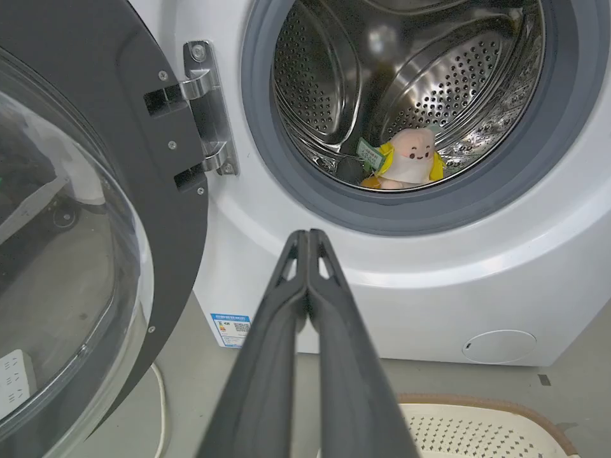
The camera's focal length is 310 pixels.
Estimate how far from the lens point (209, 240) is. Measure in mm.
Somewhere near 449mm.
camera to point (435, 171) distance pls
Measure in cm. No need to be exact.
Close to 50cm.
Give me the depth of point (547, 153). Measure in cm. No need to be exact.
Its depth is about 33cm.
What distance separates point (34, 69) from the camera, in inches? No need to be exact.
9in or so.
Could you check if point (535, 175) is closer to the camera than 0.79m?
yes
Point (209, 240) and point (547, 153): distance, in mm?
Straight line: 429mm.
